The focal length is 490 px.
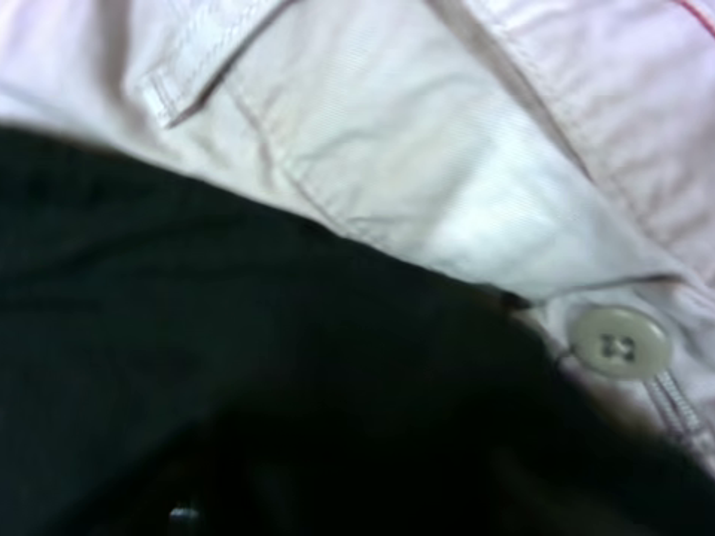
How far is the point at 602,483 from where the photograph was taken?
8.3cm

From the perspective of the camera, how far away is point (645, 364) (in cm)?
8.0

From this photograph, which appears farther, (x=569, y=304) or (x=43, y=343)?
(x=43, y=343)

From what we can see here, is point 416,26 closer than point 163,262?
Yes

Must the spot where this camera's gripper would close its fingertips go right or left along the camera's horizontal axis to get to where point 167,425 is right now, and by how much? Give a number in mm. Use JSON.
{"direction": "left", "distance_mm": 36}

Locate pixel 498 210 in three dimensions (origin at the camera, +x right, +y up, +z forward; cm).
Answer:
(2.3, 0.9, 8.0)

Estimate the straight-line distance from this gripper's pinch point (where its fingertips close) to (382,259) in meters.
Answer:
0.038

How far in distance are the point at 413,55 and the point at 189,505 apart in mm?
82

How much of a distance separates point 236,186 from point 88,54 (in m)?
0.047

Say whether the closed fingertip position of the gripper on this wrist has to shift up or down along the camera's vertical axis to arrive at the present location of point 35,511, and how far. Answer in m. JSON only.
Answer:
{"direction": "down", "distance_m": 0.019}

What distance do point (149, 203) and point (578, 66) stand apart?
9.2 cm

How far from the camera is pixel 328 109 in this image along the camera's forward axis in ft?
0.284

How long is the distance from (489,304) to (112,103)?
9.1 centimetres

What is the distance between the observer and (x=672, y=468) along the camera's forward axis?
0.080 m

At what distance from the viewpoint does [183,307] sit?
10.6 cm

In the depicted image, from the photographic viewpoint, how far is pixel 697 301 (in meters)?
0.074

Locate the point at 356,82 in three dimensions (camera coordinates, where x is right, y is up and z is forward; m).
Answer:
(0.000, 0.032, 0.083)

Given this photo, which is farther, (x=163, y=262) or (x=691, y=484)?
(x=163, y=262)

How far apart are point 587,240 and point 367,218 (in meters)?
0.037

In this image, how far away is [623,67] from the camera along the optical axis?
3.42 inches

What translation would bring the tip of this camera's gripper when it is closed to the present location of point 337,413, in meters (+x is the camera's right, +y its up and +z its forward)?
(-0.001, 0.006, -0.001)

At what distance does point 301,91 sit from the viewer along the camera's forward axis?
8.8 cm

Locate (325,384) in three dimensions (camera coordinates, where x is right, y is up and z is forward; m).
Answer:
(-0.006, -0.023, 0.095)

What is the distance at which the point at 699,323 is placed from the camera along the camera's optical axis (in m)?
0.075

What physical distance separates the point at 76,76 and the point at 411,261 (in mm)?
85
